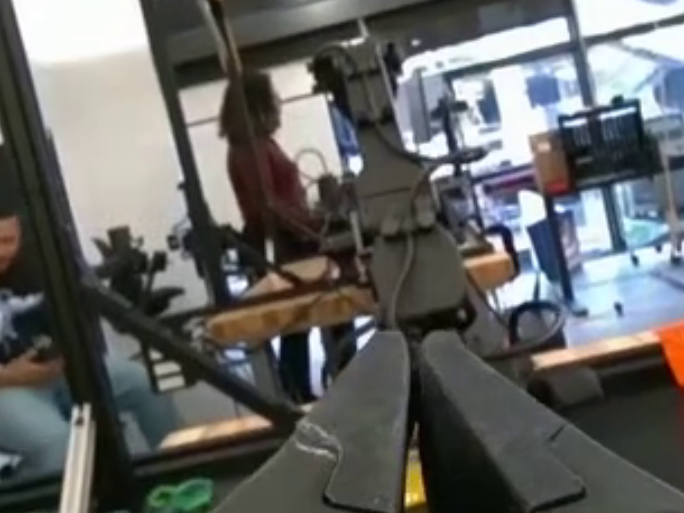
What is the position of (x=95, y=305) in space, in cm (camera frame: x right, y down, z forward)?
(-28.1, 5.6, 83.7)

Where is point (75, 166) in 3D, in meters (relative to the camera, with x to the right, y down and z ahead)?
(-1.346, -0.455, 3.694)

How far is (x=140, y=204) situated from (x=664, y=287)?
262.3 centimetres

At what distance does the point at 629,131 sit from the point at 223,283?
2196 millimetres

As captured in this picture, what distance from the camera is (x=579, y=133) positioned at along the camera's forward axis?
349.3 cm

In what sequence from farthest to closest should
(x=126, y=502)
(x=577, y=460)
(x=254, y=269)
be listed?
(x=254, y=269), (x=126, y=502), (x=577, y=460)

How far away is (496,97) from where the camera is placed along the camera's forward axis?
3794mm

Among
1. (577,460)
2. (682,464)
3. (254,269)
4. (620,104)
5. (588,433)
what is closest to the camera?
(577,460)

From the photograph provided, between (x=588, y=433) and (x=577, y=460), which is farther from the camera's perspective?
(x=588, y=433)

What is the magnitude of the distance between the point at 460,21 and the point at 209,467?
11.615 feet

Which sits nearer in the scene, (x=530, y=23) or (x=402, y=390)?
(x=402, y=390)

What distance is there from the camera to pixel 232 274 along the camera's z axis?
7.754 ft

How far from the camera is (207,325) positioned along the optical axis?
70.63 inches

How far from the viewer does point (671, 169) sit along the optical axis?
3486mm

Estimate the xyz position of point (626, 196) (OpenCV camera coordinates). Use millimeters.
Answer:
(1472, -314, 3732)

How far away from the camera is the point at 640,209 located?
3.730 metres

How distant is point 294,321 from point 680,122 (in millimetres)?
2544

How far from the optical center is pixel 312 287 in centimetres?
181.9

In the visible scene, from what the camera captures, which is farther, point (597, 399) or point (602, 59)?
point (602, 59)

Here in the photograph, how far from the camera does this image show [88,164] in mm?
3685

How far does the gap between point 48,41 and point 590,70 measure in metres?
2.783

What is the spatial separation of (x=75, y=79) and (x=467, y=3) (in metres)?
2.095

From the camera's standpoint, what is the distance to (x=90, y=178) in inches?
145.18
